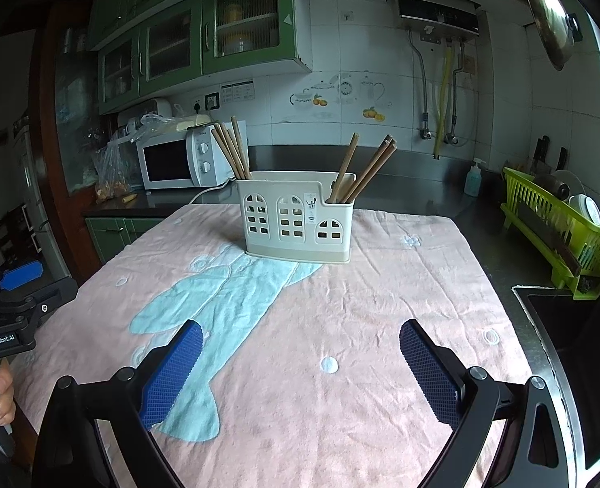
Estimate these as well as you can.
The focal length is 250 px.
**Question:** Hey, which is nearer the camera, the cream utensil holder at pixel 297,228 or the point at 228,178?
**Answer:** The cream utensil holder at pixel 297,228

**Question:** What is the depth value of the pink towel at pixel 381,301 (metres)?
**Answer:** Approx. 0.338 m

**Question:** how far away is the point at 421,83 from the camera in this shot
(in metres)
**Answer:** Approx. 0.844 m

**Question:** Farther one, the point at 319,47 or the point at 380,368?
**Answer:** The point at 319,47

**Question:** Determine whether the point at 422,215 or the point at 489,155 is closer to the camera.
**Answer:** The point at 422,215

